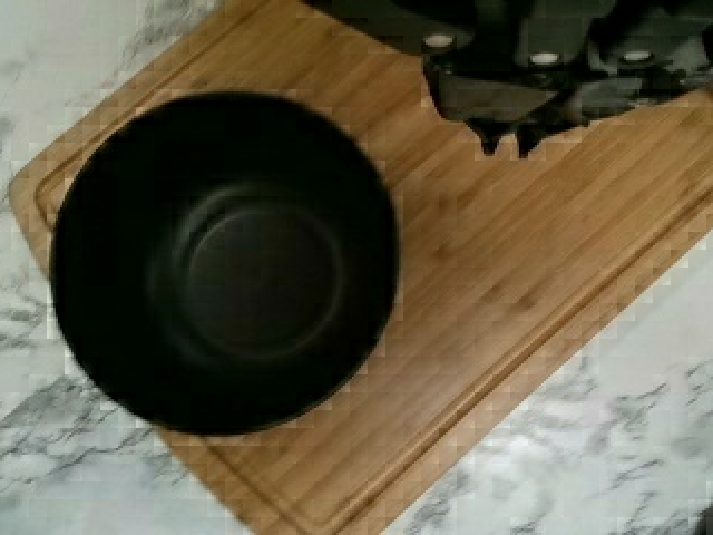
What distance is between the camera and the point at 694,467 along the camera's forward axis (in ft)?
1.200

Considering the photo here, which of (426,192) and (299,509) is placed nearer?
(299,509)

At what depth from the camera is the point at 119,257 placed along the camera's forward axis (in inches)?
14.58

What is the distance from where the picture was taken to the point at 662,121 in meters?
0.384

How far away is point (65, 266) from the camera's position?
339 mm

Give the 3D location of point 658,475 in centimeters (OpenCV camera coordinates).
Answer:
(16.3, 11.3, 36.7)

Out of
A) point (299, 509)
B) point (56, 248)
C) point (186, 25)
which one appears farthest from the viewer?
point (186, 25)

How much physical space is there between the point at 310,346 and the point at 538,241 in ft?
0.457

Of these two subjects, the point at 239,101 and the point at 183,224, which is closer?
the point at 239,101

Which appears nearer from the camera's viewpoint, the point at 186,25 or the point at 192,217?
the point at 192,217

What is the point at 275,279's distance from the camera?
1.282ft

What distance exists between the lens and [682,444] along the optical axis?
1.208 ft

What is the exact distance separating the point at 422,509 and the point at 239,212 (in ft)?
0.640

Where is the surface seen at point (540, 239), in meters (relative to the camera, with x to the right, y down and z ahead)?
(0.103, -0.016, 0.380)

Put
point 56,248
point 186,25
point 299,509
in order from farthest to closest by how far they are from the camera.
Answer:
point 186,25, point 299,509, point 56,248

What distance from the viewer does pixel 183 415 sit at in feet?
1.059

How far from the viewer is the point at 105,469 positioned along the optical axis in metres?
0.401

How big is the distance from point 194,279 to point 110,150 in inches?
3.40

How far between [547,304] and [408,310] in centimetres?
7.6

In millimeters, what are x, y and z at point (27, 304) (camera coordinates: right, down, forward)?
(-198, 22, 427)

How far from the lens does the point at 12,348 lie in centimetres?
42.3

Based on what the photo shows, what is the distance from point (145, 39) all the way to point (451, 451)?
31.9cm
